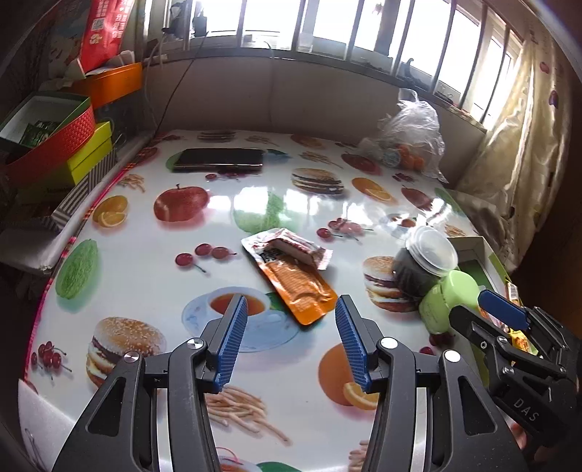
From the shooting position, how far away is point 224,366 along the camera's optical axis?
74 millimetres

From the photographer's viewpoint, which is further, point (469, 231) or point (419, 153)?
point (419, 153)

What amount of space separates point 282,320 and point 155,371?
147 mm

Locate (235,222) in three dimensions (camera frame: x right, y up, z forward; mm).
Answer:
(-68, 28, 279)

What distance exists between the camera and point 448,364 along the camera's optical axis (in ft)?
0.190

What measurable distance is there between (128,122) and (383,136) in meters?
0.648

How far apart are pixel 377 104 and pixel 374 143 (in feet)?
0.479

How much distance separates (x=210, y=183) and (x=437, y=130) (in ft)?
1.611

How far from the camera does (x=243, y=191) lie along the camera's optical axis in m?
0.324

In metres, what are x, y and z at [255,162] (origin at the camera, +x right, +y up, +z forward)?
(-0.060, 0.143, 0.371)

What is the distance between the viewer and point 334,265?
25.4cm

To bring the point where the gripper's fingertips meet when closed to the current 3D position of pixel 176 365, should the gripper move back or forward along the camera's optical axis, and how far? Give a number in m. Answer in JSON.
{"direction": "back", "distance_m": 0.068}

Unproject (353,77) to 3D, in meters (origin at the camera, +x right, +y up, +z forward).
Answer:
(0.165, 0.431, 0.442)

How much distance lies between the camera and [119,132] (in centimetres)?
38.5

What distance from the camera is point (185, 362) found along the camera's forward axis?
6.5 centimetres

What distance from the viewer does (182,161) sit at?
1.162ft

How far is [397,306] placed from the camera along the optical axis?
0.227 metres

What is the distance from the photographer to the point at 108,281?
0.187 metres

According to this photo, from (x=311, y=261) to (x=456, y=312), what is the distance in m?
0.153

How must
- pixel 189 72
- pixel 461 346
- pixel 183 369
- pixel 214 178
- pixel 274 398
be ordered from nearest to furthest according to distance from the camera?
1. pixel 183 369
2. pixel 274 398
3. pixel 461 346
4. pixel 214 178
5. pixel 189 72

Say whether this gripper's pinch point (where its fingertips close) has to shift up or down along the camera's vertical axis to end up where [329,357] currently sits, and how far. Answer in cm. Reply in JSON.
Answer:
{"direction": "down", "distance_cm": 6.8}

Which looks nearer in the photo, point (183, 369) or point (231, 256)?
point (183, 369)

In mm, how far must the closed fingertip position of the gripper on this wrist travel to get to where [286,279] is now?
94

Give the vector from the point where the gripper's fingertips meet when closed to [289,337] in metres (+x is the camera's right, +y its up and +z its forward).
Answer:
(0.000, -0.050, 0.060)

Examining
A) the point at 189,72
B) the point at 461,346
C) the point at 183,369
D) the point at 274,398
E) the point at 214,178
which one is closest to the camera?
the point at 183,369

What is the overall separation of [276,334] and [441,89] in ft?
2.690

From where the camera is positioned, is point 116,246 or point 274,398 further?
point 116,246
